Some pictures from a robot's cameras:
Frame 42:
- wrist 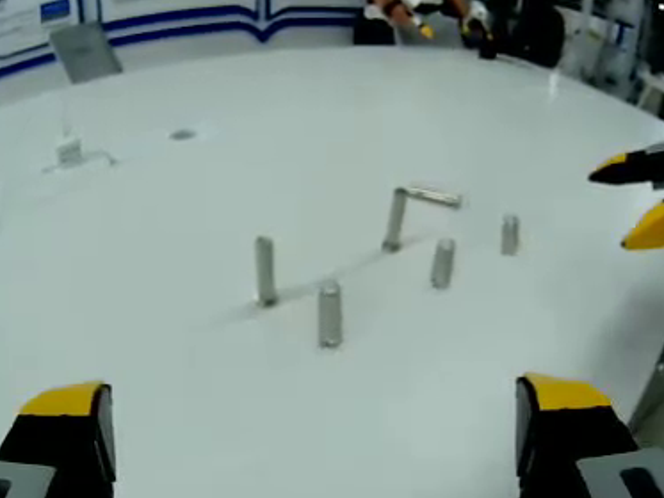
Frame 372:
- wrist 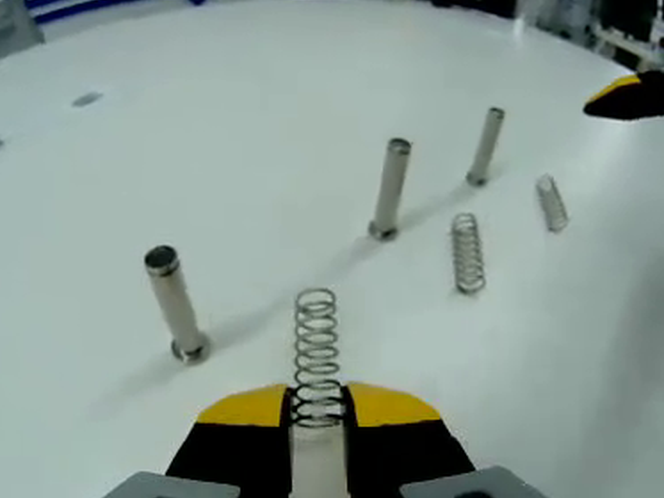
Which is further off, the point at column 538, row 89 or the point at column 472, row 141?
the point at column 538, row 89
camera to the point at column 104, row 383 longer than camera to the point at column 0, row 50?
no
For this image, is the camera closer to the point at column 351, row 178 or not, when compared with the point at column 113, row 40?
yes
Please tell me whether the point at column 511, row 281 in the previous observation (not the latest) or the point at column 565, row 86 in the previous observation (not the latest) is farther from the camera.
the point at column 565, row 86 in the previous observation (not the latest)
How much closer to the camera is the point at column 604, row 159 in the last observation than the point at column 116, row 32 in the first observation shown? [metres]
1.252 metres
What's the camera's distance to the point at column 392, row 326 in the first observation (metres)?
0.269 metres
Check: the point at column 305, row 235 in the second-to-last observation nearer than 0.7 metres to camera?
yes
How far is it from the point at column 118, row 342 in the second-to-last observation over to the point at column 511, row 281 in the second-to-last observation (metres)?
0.321 metres
